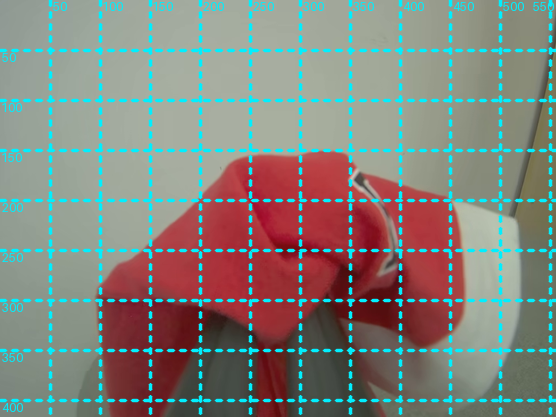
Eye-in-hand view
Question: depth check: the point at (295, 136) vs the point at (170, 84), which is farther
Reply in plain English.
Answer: Ranking the point at (295, 136) and the point at (170, 84) by depth, the farther comes out as the point at (295, 136).

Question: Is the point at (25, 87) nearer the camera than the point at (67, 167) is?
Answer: Yes

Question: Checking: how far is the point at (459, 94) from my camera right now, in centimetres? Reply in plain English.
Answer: In this image, the depth of the point at (459, 94) is roughly 63.7 centimeters.

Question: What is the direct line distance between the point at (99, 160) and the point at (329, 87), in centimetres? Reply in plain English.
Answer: As the crow flies, the point at (99, 160) to the point at (329, 87) is 39.4 centimeters.

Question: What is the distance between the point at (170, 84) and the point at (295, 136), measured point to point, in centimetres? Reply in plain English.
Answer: Measured in 3D, the distance from the point at (170, 84) to the point at (295, 136) is 22.6 centimeters.

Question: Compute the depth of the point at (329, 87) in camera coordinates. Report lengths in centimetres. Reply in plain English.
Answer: The camera is separated from the point at (329, 87) by 51.1 centimeters.

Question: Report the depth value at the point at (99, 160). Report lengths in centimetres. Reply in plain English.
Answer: From where the picture was taken, the point at (99, 160) is about 39.9 centimeters away.

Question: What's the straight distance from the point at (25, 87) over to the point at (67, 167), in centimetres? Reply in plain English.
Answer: A string stretched from the point at (25, 87) to the point at (67, 167) would measure 10.9 centimeters.

